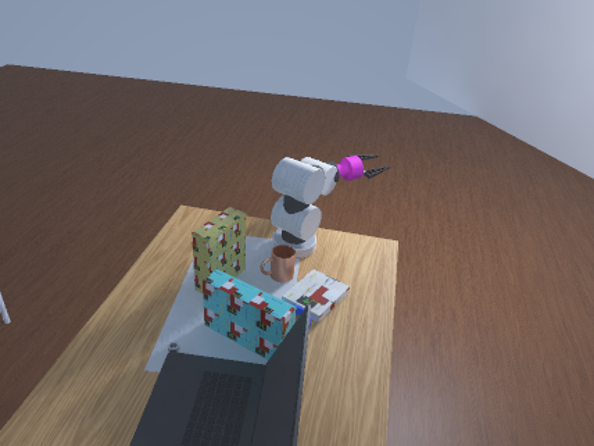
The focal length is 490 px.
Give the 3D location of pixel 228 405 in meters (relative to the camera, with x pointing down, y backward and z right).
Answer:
(0.388, -1.026, -0.147)

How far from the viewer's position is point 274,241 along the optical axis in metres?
1.524

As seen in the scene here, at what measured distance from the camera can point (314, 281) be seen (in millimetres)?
1383

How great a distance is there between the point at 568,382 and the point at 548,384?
3.77 inches

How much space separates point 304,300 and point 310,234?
258mm

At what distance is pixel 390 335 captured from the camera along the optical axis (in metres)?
1.263

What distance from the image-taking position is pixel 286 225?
1.472 metres

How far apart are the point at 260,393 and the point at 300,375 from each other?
0.240m

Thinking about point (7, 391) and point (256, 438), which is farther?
point (7, 391)

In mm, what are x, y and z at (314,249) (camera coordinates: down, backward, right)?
(84, -1540, 52)

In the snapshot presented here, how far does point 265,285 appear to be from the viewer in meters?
1.390

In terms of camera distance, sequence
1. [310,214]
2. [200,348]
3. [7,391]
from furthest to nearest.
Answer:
[7,391]
[310,214]
[200,348]

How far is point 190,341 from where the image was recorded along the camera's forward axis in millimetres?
1188

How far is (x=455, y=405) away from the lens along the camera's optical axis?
2194 millimetres

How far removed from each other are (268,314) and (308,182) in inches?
17.38

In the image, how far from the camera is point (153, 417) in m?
0.985
